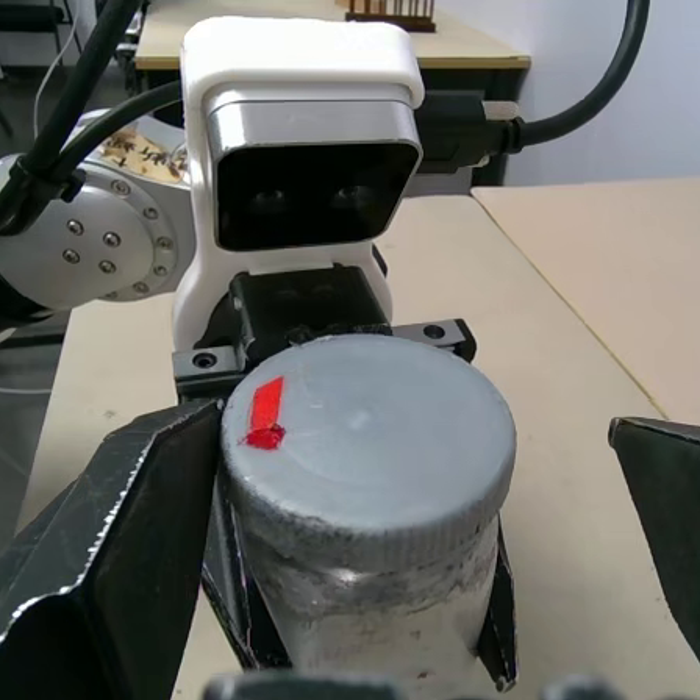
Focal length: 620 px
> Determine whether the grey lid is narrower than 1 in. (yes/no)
no
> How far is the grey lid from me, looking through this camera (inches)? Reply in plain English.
The distance from the camera to the grey lid comes out to 3.4 in.
